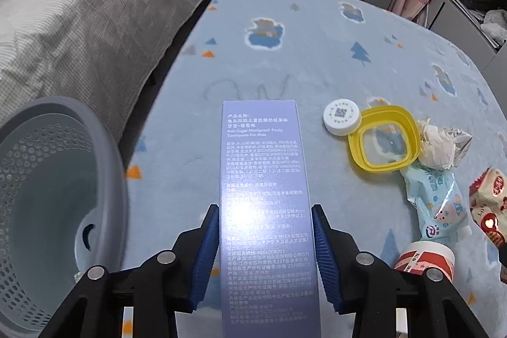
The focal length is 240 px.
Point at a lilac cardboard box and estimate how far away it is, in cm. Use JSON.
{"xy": [268, 280], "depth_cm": 9.4}
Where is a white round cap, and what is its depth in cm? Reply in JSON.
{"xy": [342, 115], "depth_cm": 23.0}
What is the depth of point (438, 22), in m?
0.86
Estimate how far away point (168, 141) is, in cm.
21.2
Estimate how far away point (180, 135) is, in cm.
21.7
